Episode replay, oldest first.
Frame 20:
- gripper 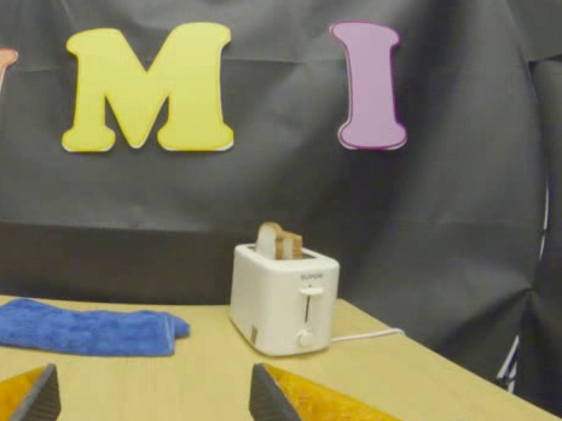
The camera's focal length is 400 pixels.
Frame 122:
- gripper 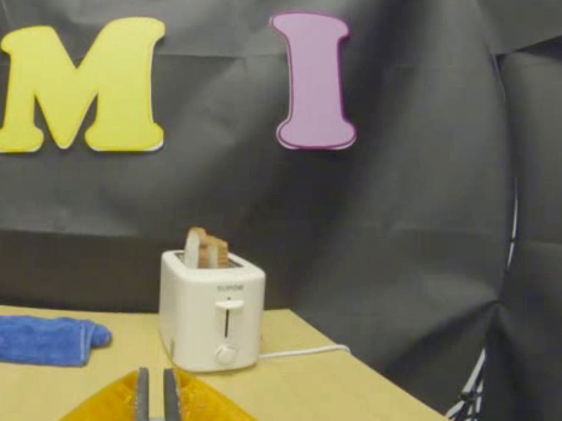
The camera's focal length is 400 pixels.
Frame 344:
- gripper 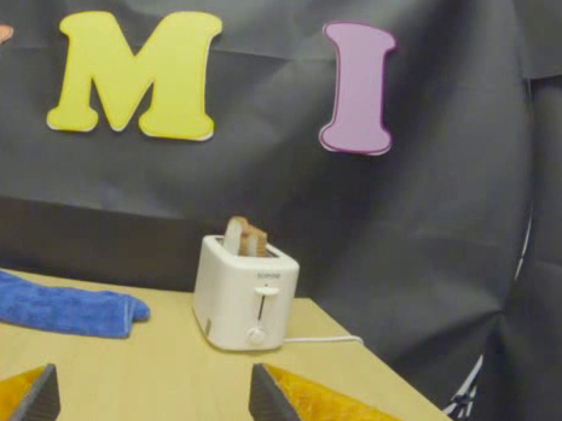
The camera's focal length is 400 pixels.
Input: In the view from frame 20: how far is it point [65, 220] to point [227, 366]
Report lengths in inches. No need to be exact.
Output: approximately 18 in
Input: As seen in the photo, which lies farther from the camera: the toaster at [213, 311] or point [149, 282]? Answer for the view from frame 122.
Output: point [149, 282]
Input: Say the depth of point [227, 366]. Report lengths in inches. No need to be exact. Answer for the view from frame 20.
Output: approximately 21 in
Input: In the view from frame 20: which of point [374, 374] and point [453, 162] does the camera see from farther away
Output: point [453, 162]
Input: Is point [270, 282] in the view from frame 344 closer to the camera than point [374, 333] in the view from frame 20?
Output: yes
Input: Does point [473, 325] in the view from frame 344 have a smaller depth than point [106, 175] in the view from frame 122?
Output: no
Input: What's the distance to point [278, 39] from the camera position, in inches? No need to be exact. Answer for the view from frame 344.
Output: approximately 29 in
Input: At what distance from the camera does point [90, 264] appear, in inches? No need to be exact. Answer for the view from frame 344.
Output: approximately 29 in
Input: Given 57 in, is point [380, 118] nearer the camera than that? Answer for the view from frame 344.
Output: yes
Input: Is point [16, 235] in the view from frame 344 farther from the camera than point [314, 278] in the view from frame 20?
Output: yes
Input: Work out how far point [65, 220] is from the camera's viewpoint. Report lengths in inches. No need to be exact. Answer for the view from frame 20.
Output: approximately 27 in
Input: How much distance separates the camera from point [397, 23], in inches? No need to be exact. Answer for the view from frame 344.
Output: approximately 29 in
